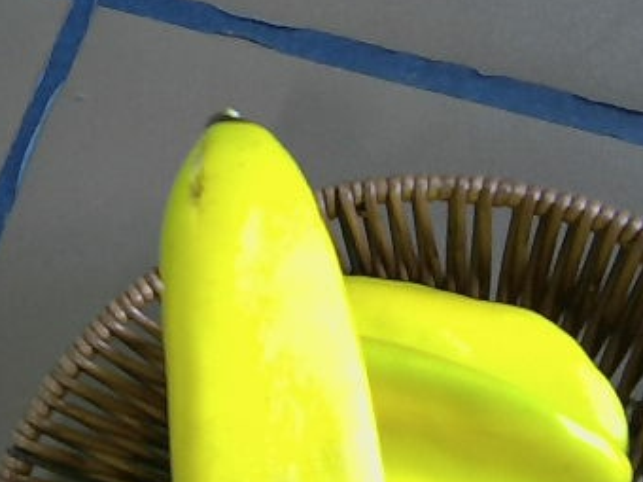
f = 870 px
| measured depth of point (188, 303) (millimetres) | 152 |
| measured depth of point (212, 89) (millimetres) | 283 |
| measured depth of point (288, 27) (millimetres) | 284 |
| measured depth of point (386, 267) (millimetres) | 230 |
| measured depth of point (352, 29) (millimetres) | 281 |
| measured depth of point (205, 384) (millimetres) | 146 |
